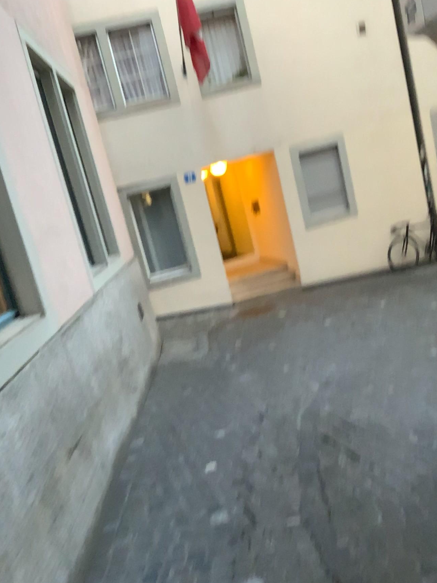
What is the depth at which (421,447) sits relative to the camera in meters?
3.44

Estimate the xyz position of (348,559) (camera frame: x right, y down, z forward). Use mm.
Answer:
(590, 1219, 2482)

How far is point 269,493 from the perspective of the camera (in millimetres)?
3326

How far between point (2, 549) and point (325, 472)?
2.02 metres

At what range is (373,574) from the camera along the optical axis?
2339 millimetres

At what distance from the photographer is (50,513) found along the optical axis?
2.58 metres

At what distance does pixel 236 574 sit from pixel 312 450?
4.64 feet

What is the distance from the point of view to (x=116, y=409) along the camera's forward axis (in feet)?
15.0

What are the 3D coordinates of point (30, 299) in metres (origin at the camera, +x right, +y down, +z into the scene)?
(-1.12, 0.05, 3.23)

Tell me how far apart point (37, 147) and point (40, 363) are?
195 centimetres

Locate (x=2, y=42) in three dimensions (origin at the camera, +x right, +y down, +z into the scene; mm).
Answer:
(-1425, -1639, 3576)

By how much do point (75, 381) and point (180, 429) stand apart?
1.51 metres

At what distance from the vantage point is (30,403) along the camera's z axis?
8.78 ft

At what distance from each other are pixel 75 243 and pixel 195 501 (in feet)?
8.05

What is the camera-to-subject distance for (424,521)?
263cm

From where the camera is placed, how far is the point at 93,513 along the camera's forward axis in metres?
3.27

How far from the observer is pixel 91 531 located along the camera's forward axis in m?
3.13
